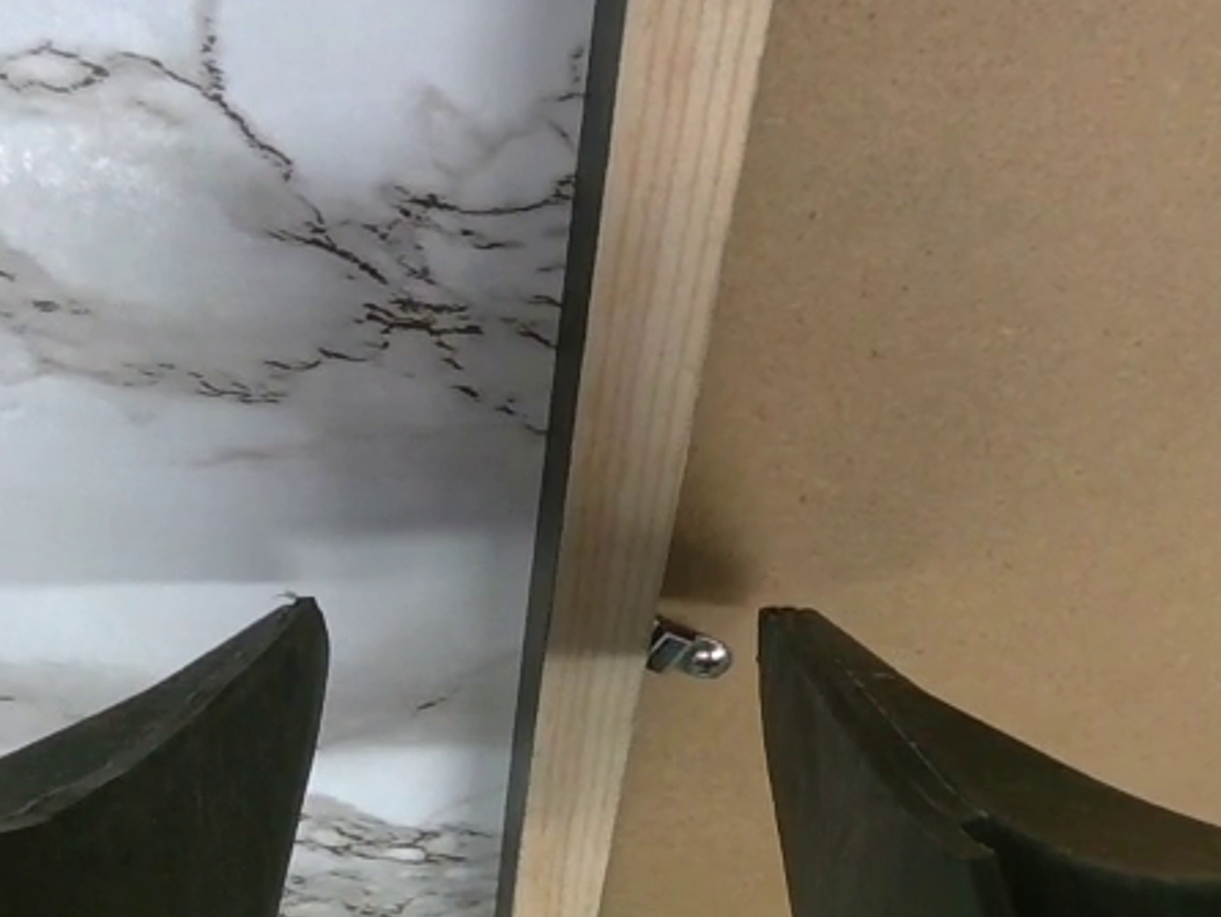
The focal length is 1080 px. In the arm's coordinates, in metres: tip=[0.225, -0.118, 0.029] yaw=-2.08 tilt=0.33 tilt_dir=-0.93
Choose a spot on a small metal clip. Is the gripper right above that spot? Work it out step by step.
Small metal clip: at (688, 652)
Where the gripper would land: (550, 635)
Offset right in the picture: about 0.022 m
Offset up in the picture: about -0.013 m
Picture right, in the arm's axes = (cos(yaw), sin(yaw)) = (cos(-2.08), sin(-2.08)) = (-0.487, -0.873)
Picture up, in the arm's axes = (-sin(yaw), cos(yaw)) = (0.873, -0.487)
Move = offset right * picture right + offset up * picture up = 0.022 * (-0.487, -0.873) + (-0.013) * (0.873, -0.487) = (-0.022, -0.013) m
Goal = tip + move = (0.225, -0.118) + (-0.022, -0.013) = (0.203, -0.131) m
Distance to move = sqrt((-0.022)^2 + (-0.013)^2) = 0.026 m
Lined up (within 0.02 m)? 0.026 >= 0.02, so no
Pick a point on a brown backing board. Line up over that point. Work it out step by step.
Brown backing board: at (1085, 398)
Where the gripper would land: (550, 635)
Offset right in the picture: about 0.078 m
Offset up in the picture: about 0.026 m
Picture right, in the arm's axes = (cos(yaw), sin(yaw)) = (cos(-2.08), sin(-2.08)) = (-0.487, -0.873)
Picture up, in the arm's axes = (-sin(yaw), cos(yaw)) = (0.873, -0.487)
Move = offset right * picture right + offset up * picture up = 0.078 * (-0.487, -0.873) + 0.026 * (0.873, -0.487) = (-0.015, -0.081) m
Goal = tip + move = (0.225, -0.118) + (-0.015, -0.081) = (0.210, -0.199) m
Distance to move = sqrt((-0.015)^2 + (-0.081)^2) = 0.082 m
Already lined up (within 0.02 m)? 0.082 >= 0.02, so no
